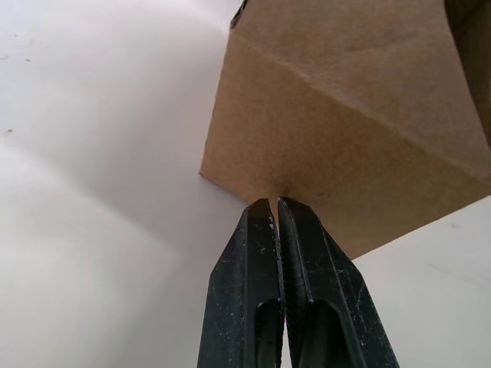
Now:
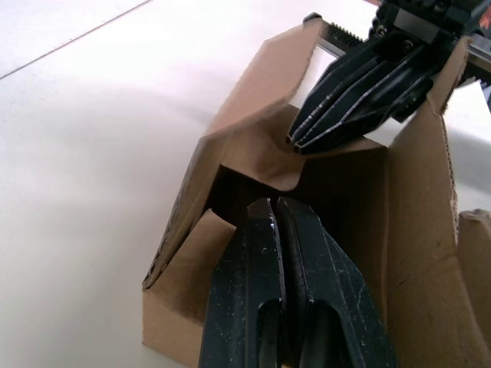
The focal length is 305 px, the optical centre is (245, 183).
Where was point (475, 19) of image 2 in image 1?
out of view
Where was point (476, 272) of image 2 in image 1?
out of view
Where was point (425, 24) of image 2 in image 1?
out of view
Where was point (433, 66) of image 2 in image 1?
out of view
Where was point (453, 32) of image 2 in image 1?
out of view
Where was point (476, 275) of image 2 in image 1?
out of view
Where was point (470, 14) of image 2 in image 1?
out of view
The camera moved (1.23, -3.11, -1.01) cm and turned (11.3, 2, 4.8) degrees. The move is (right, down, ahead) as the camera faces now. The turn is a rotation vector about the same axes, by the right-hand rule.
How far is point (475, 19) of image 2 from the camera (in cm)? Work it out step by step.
Match in image 1: out of view, so can't triangulate
Estimated depth ~ 12.2 cm
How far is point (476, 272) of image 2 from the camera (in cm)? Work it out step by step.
Match in image 1: out of view, so can't triangulate
Estimated depth ~ 6.2 cm
